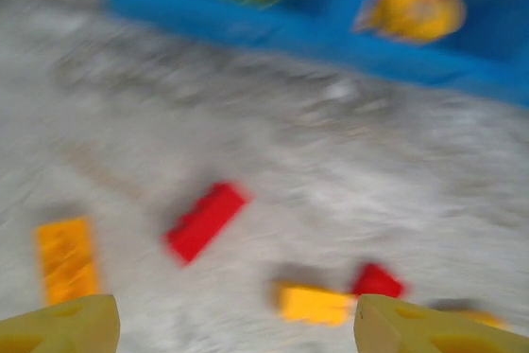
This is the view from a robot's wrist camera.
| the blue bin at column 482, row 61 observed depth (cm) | 27.9 |
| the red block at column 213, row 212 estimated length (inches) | 2.2 |
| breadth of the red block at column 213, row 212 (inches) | 1.0 |
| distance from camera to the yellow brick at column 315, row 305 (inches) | 10.0 |
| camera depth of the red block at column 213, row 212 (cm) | 24.6 |
